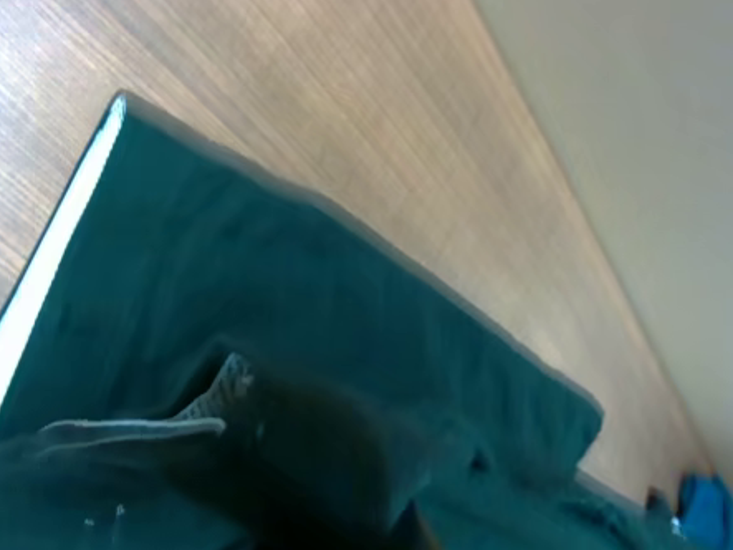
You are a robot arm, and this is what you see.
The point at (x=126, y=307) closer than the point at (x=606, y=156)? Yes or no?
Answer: yes
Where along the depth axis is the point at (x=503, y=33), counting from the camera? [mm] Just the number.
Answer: 445
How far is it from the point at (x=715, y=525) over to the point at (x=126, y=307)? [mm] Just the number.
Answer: 860
